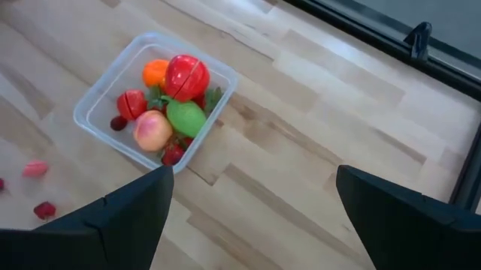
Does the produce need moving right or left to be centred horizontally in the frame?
right
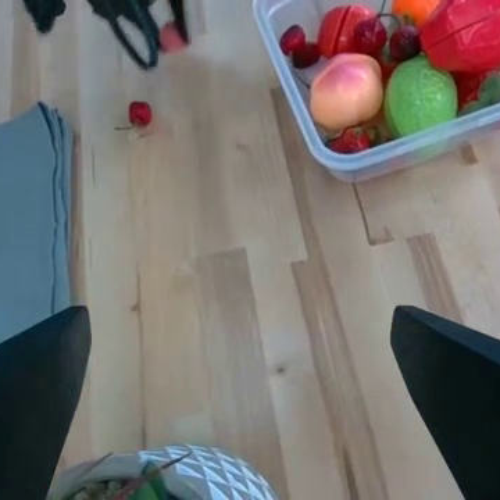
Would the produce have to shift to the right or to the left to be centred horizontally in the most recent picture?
left
